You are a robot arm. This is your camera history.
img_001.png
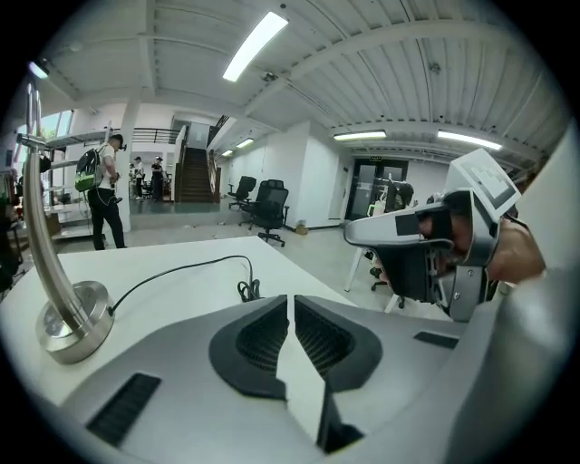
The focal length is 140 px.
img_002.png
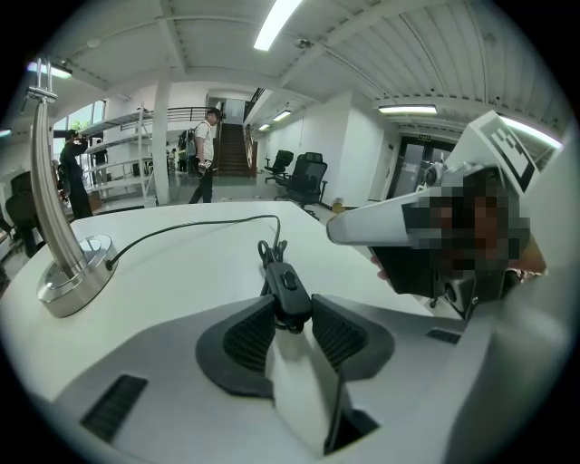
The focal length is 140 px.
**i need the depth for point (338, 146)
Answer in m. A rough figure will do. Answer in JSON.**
{"value_m": 2.6}

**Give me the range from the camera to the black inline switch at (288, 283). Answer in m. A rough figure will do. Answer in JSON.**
{"value_m": 0.1}

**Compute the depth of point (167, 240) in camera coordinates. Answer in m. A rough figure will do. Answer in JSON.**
{"value_m": 0.2}

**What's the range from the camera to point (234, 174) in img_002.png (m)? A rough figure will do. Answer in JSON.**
{"value_m": 4.5}

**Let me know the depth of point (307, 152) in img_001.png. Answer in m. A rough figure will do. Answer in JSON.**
{"value_m": 3.0}

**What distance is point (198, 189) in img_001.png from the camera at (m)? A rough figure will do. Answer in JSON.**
{"value_m": 4.7}

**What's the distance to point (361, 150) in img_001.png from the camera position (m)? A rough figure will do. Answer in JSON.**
{"value_m": 3.8}

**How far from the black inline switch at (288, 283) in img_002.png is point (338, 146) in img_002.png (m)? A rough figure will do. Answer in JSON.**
{"value_m": 3.3}

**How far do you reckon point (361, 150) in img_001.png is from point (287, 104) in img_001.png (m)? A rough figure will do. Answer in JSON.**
{"value_m": 2.8}

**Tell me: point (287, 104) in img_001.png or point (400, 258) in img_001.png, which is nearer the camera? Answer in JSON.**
{"value": "point (400, 258) in img_001.png"}

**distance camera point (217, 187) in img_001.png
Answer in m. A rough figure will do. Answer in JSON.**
{"value_m": 4.4}

